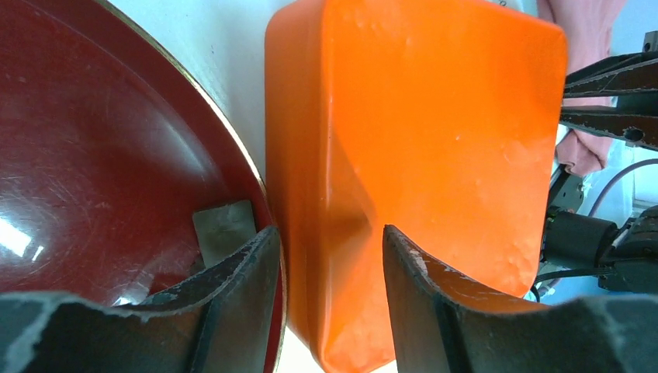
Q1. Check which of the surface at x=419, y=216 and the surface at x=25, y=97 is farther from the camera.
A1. surface at x=419, y=216

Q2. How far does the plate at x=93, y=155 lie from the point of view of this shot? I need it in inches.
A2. 5.3

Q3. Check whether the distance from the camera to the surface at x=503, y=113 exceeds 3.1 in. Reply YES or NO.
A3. YES

